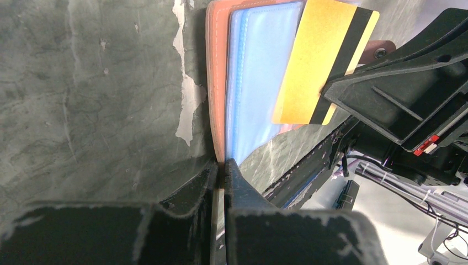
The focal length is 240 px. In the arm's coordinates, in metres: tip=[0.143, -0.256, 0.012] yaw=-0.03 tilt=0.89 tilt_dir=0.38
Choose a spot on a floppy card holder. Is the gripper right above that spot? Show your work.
Floppy card holder: pixel (217, 66)
Spot straight below the gripper: (214, 156)
Error right in the picture ≈ -0.008 m
Error up in the picture ≈ 0.063 m
Picture right, in the arm's axes = (cos(yaw), sin(yaw)) = (cos(-0.03), sin(-0.03)) = (1.000, -0.030)
Picture up, in the arm's axes = (-sin(yaw), cos(yaw)) = (0.030, 1.000)
Move = error right * picture right + error up * picture up = -0.008 * (1.000, -0.030) + 0.063 * (0.030, 1.000) = (-0.006, 0.063) m
Target = tip + move = (0.143, -0.256) + (-0.006, 0.063) = (0.137, -0.193) m
Distance to move = sqrt((-0.006)^2 + 0.063^2) = 0.063 m
Lined up (within 0.02 m)? 0.063 >= 0.02, so no
